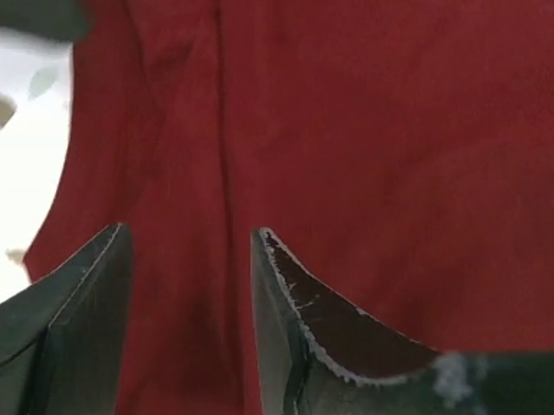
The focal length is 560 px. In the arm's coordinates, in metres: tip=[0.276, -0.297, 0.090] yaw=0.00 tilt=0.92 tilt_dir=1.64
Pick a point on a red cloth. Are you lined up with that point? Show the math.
Red cloth: pixel (399, 55)
Where the gripper would land if lowered straight down: (211, 223)
Error right in the image ≈ 0.071 m
Error up in the image ≈ 0.064 m
Image right, in the arm's axes = (cos(yaw), sin(yaw)) = (cos(0.00), sin(0.00)) = (1.000, 0.000)
Image up, in the arm's axes = (-sin(yaw), cos(yaw)) = (0.000, 1.000)
Move = error right × image right + error up × image up = 0.071 × (1.000, 0.000) + 0.064 × (0.000, 1.000) = (0.071, 0.064) m
Target = tip + move = (0.276, -0.297) + (0.071, 0.064) = (0.347, -0.233) m
Distance to move = √(0.071² + 0.064²) = 0.096 m
Lined up (within 0.02 m)? 0.096 ≥ 0.02, so no
